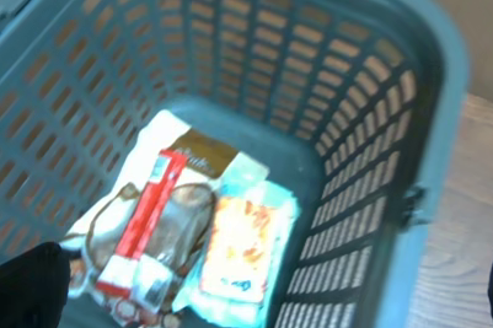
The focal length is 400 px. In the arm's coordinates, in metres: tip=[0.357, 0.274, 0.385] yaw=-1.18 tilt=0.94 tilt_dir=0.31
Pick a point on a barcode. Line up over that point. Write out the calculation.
Barcode: at (160, 167)
Spot straight below the gripper: (231, 311)
Gap right in the image ≈ -0.086 m
Gap up in the image ≈ 0.149 m
Image right, in the arm's axes = (cos(yaw), sin(yaw)) = (cos(-1.18), sin(-1.18)) = (0.381, -0.925)
Image up, in the arm's axes = (-sin(yaw), cos(yaw)) = (0.925, 0.381)
Move = gap right · image right + gap up · image up = -0.086 · (0.381, -0.925) + 0.149 · (0.925, 0.381) = (0.105, 0.136) m
Target = tip + move = (0.357, 0.274) + (0.105, 0.136) = (0.462, 0.410) m
Length of the move = √(0.105² + 0.136²) = 0.172 m
Lined up before the move (within 0.02 m)? 0.172 ≥ 0.02, so no
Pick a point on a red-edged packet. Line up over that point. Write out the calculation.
Red-edged packet: at (116, 278)
Spot straight below the gripper: (231, 311)
Gap right in the image ≈ -0.110 m
Gap up in the image ≈ 0.029 m
Image right, in the arm's axes = (cos(yaw), sin(yaw)) = (cos(-1.18), sin(-1.18)) = (0.381, -0.925)
Image up, in the arm's axes = (-sin(yaw), cos(yaw)) = (0.925, 0.381)
Move = gap right · image right + gap up · image up = -0.110 · (0.381, -0.925) + 0.029 · (0.925, 0.381) = (-0.015, 0.113) m
Target = tip + move = (0.357, 0.274) + (-0.015, 0.113) = (0.342, 0.387) m
Length of the move = √((-0.015)² + 0.113²) = 0.114 m
Lined up before the move (within 0.02 m)? 0.114 ≥ 0.02, so no
